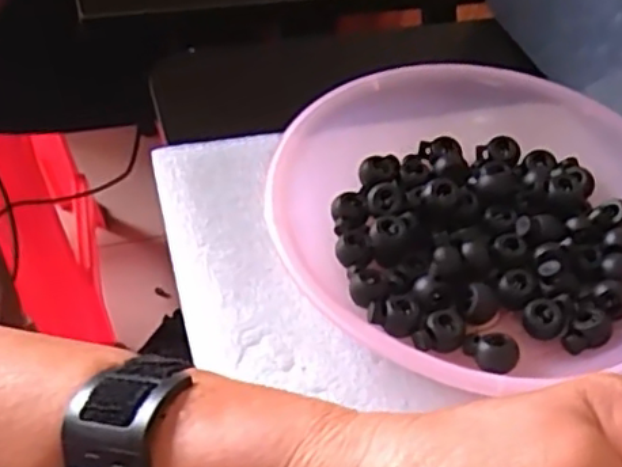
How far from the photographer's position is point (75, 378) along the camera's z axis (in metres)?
0.277

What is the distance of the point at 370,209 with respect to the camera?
1.179ft

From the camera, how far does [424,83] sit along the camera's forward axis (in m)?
0.399

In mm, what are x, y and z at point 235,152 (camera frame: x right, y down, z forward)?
(-38, -41, 405)

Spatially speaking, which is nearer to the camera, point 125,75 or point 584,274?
point 584,274

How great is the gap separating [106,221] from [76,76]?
0.635 metres

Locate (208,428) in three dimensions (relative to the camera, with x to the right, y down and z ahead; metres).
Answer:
(-0.033, 0.062, 0.247)

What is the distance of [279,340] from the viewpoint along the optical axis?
329 millimetres

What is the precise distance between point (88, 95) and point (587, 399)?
0.694 m

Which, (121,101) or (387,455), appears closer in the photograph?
(387,455)

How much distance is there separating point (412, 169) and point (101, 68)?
18.18 inches

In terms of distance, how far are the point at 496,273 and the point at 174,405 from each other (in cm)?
15.9

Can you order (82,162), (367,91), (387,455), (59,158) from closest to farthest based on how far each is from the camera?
1. (387,455)
2. (367,91)
3. (59,158)
4. (82,162)

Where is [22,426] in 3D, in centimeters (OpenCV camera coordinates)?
(-9.9, 6.6, 26.9)

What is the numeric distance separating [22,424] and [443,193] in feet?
0.661

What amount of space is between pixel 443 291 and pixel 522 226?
0.185 ft

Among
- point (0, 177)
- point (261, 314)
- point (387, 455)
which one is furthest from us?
point (0, 177)

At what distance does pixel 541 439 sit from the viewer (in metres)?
0.198

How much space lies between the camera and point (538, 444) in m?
0.197

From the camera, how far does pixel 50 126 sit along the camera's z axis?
34.32 inches

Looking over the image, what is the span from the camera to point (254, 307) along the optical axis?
34.0 centimetres

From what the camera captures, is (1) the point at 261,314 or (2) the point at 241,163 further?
(2) the point at 241,163

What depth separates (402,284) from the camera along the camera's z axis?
1.112 ft
